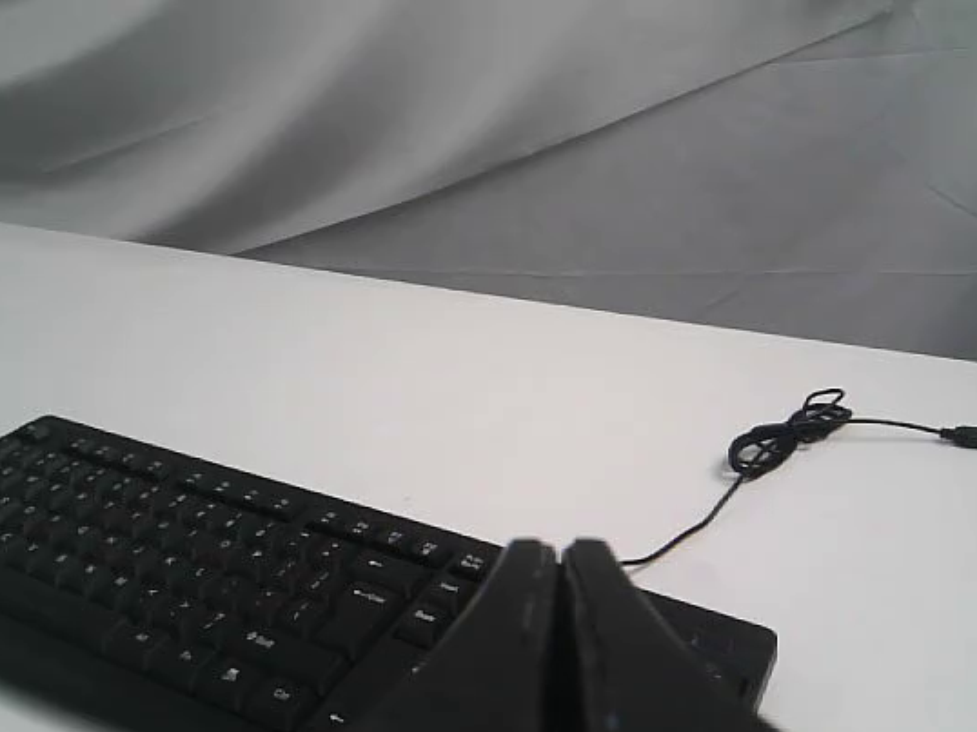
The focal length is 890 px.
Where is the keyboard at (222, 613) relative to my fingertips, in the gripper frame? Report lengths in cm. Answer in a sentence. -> It's 13.2 cm to the left, 13.7 cm down and 21.7 cm forward in the gripper's frame.
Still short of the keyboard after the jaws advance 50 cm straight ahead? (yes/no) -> No
